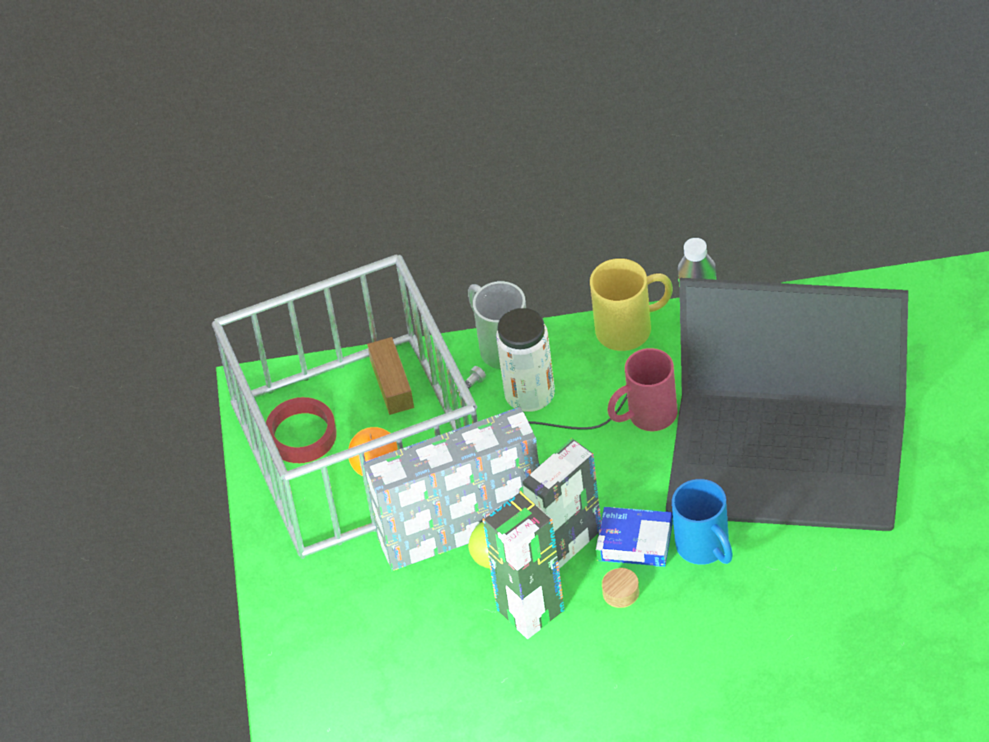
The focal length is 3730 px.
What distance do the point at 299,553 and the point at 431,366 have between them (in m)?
0.325

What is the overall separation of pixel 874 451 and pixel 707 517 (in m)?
0.244

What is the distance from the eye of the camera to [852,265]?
6.158 m

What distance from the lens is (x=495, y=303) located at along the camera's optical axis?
5.119m

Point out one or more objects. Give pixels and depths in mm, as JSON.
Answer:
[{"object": "box", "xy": [523, 564], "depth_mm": 4726}]

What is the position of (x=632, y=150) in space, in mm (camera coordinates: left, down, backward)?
(-235, -376, -6358)

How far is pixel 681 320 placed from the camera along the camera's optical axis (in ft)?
16.364

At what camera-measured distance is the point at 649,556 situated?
16.024 feet

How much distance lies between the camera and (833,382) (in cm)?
500.6

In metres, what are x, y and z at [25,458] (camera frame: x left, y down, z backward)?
(0.763, 0.143, -6.063)

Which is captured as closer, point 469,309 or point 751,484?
point 751,484

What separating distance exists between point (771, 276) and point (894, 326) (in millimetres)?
1228

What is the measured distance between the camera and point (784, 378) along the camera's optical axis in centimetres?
501.4

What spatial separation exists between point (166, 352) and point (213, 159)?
1.394 ft

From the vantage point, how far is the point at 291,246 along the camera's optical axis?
6.292 m

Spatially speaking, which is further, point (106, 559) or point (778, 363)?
point (106, 559)

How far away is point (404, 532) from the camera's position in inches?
192.08

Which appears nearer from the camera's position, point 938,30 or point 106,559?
point 106,559
